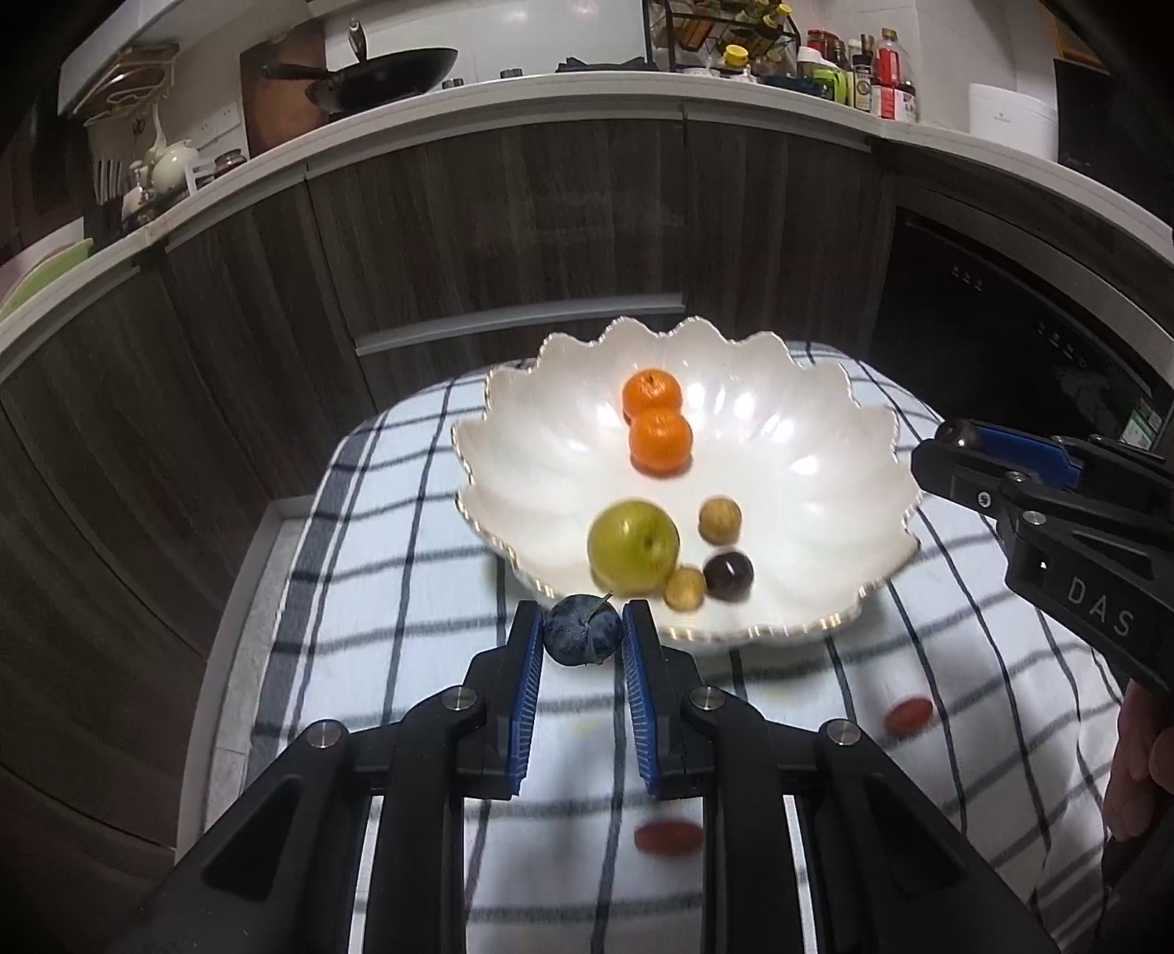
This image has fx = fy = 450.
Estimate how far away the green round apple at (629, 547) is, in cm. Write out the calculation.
Real size ~ 4.6 cm
Opposite edges: (587, 547), (679, 547)
Apparent size = 679 - 587 = 92 px
Distance from the camera = focal length * real size / apparent size = 450 * 4.6 / 92 = 22.5 cm
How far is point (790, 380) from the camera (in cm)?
31.5
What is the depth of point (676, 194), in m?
0.570
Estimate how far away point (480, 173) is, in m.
0.522
